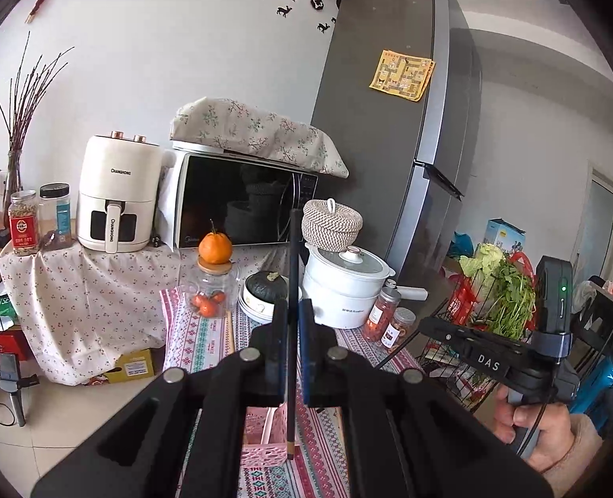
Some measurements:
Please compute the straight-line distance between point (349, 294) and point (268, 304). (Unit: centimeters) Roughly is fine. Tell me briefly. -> Roughly 20cm in a straight line.
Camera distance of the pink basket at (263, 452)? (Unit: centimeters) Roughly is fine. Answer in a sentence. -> It's about 22cm away.
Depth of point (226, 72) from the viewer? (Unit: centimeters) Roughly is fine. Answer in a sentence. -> Its depth is about 70cm.
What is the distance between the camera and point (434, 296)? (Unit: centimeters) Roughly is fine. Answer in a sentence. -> It's 190cm away.
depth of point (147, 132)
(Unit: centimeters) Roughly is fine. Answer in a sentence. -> It's roughly 61cm from the lens.
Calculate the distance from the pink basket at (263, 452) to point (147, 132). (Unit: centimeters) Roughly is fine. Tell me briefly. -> roughly 89cm
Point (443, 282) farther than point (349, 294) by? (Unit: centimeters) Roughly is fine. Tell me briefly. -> Around 172cm, I think.
